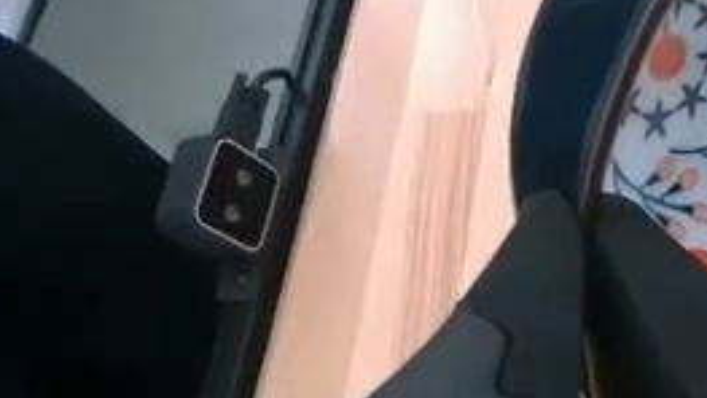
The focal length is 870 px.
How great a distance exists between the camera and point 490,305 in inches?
2.93

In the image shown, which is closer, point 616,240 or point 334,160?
point 616,240

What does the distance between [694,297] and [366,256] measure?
1.099 feet

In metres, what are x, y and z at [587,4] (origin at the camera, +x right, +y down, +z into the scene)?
(0.031, -0.026, 0.112)

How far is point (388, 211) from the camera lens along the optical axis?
0.412 m

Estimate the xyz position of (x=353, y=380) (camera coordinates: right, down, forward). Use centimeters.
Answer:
(0.2, 7.7, 38.4)

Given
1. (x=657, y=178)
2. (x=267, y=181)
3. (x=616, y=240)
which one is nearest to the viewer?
(x=616, y=240)

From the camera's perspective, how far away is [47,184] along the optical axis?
70.9cm

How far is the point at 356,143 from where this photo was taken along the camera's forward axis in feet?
1.452

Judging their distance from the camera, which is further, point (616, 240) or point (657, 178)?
point (657, 178)

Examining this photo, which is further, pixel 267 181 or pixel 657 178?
pixel 267 181

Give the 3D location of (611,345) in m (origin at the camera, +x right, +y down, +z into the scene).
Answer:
(0.025, 0.014, 0.083)

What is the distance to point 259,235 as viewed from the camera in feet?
1.392

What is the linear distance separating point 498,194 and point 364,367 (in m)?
0.094

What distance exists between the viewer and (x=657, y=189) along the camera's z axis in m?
0.163

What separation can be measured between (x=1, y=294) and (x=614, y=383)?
686mm

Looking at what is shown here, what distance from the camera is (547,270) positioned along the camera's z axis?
0.265 ft

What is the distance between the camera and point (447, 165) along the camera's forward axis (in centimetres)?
40.5

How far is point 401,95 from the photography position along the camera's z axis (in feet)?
1.446

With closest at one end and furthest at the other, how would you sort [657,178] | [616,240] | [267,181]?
[616,240] < [657,178] < [267,181]

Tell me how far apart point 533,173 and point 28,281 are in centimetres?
66.1

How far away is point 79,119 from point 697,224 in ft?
2.164

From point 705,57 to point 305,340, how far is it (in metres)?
0.278
